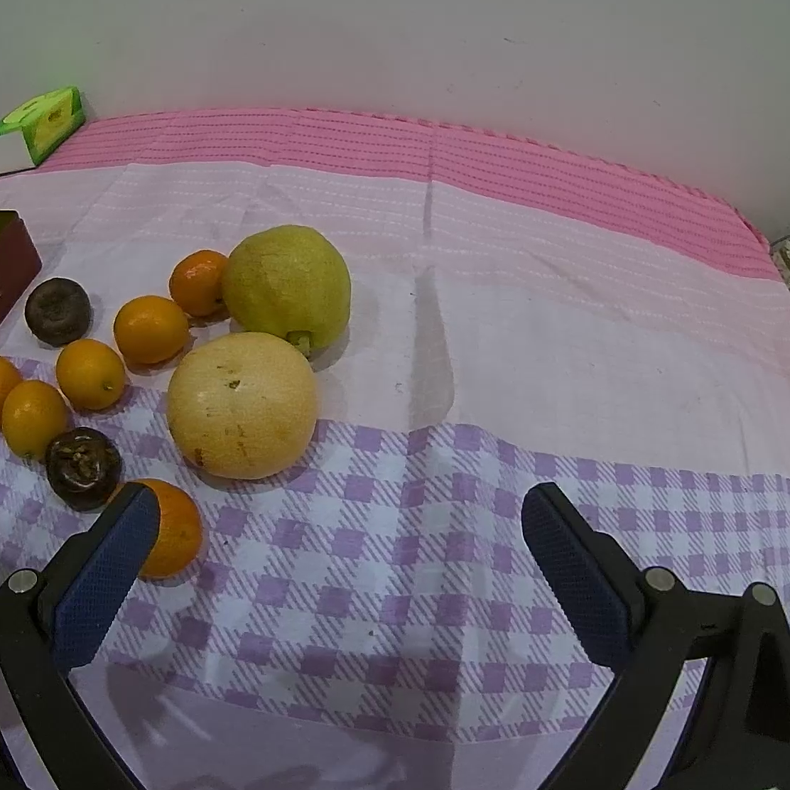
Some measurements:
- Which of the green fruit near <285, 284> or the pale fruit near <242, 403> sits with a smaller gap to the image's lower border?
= the pale fruit
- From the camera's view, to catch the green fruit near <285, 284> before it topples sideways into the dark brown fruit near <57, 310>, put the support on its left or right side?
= left
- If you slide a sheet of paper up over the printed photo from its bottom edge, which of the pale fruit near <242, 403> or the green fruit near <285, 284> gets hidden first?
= the pale fruit
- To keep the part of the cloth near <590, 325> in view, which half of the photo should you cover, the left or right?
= left
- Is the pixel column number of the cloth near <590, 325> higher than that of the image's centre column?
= yes
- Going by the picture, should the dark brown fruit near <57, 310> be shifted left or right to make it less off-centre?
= right
